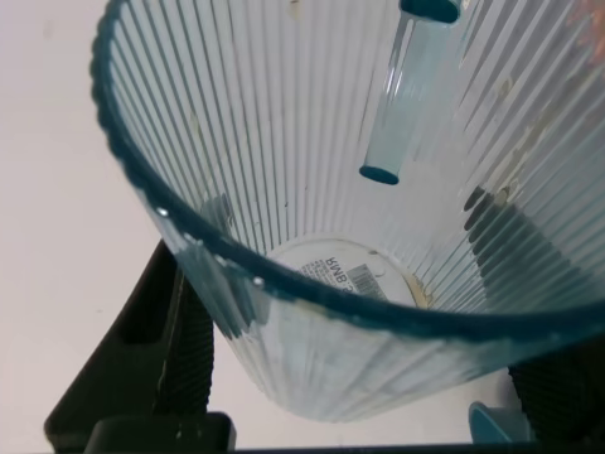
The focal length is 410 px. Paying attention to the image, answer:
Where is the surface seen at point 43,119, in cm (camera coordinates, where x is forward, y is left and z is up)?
(39.0, 24.4, 10.2)

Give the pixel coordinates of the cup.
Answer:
(427, 227)

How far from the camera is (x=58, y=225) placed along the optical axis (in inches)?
15.94

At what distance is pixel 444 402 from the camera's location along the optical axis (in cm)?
43.2

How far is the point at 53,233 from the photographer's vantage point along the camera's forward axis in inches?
15.99

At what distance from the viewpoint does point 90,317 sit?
417 millimetres

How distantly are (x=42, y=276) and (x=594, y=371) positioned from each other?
1.523ft

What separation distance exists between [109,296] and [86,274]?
32 millimetres

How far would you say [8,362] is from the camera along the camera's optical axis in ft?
1.403

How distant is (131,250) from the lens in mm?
406

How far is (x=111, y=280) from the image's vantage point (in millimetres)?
411

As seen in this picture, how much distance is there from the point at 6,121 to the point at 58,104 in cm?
5.3

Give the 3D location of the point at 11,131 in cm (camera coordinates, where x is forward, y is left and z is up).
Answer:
(39.2, 27.5, 9.0)

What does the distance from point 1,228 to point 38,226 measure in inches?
1.43

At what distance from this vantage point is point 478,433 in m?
0.392
